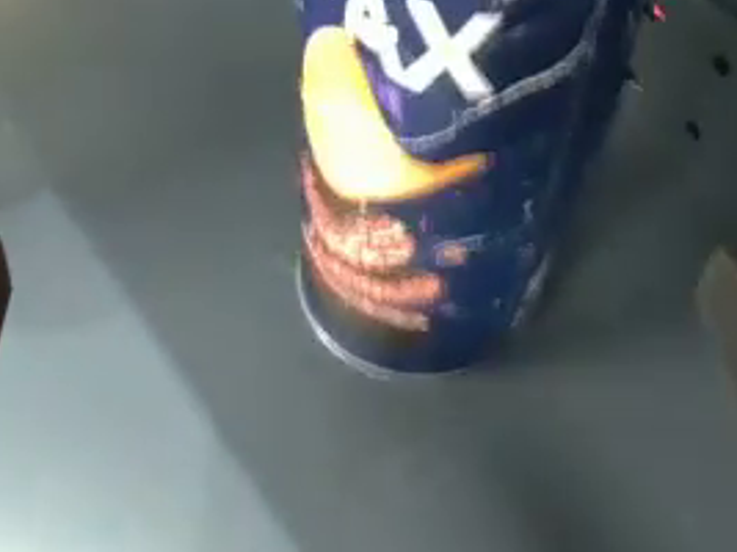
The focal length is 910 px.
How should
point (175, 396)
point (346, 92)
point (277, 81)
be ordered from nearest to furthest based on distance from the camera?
1. point (346, 92)
2. point (175, 396)
3. point (277, 81)

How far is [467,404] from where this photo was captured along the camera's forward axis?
10.10 inches

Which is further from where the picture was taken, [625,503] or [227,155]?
[227,155]

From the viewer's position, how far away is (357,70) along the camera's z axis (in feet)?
0.503

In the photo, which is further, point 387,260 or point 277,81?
point 277,81

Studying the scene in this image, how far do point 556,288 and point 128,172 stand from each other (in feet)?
0.465

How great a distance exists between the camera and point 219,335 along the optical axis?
0.868 feet

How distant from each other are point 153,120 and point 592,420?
172 mm

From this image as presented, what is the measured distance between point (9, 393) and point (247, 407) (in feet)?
0.226

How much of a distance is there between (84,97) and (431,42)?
0.202 m

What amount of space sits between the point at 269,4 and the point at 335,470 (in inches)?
7.22

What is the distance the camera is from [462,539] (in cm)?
23.6

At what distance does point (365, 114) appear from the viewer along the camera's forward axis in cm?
16.1

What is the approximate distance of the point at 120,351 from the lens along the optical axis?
0.854 ft

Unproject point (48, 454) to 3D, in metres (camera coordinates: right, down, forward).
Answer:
(-0.089, 0.050, 0.243)

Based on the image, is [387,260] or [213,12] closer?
[387,260]

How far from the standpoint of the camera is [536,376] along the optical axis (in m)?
0.261

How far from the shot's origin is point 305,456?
0.246m

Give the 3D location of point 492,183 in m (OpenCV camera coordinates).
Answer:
(0.023, -0.017, 0.170)

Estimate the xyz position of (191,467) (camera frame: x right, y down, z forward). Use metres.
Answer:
(-0.049, 0.053, 0.243)

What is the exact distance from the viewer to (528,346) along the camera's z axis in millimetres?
267

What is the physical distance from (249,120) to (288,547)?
0.147 m

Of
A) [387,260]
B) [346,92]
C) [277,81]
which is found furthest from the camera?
[277,81]
